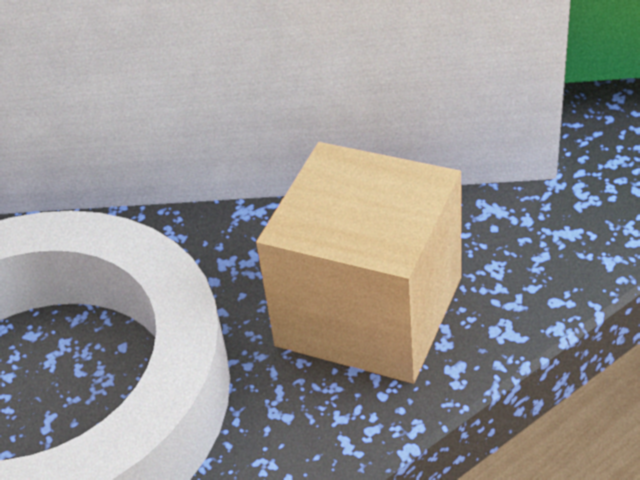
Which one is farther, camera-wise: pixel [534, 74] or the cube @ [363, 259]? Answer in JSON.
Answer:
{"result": "pixel [534, 74]"}
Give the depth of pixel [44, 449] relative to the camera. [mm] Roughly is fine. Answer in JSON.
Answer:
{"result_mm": 330}
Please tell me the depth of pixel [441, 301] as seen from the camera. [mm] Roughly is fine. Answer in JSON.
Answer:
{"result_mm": 346}
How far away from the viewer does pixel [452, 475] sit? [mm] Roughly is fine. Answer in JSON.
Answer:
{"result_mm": 341}
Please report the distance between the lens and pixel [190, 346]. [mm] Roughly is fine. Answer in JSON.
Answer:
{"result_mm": 321}
